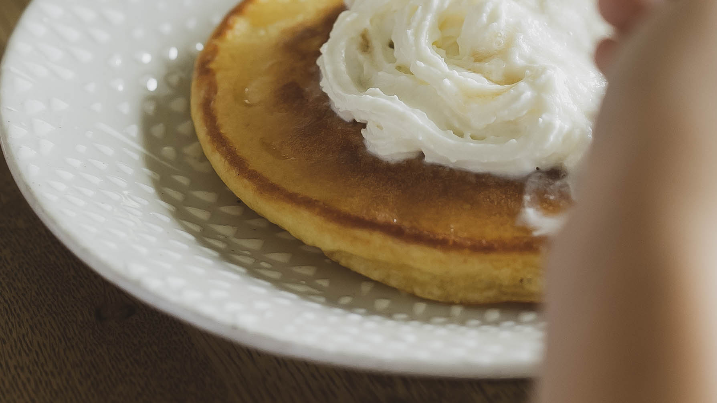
Question: does the pancake at (337, 166) exceed 10 inches in distance from the camera
(yes/no)
Answer: Yes

Question: does the spot at pixel (514, 30) exceed 9 inches in distance from the camera
(yes/no)
Answer: Yes

Question: does the spot at pixel (283, 135) exceed 40 inches in distance from the camera
(yes/no)
Answer: No

Question: does the spot at pixel (104, 65) exceed 15 inches in distance from the camera
(yes/no)
Answer: Yes

Question: does the spot at pixel (439, 125) exceed 7.9 inches in distance from the camera
(yes/no)
Answer: Yes

Question: Using depth, how far is the pancake at (337, 166) from the spot at pixel (283, 135)? Measure in inches. Use a full sentence.
Answer: distance from the pancake at (337, 166) to the spot at pixel (283, 135) is roughly 0.7 inches

Question: What's the as-the-crow-flies distance from the spot at pixel (439, 125) to the spot at pixel (514, 30)? Measure in inches. Use a full sentence.
Answer: The spot at pixel (439, 125) and the spot at pixel (514, 30) are 1.1 inches apart.

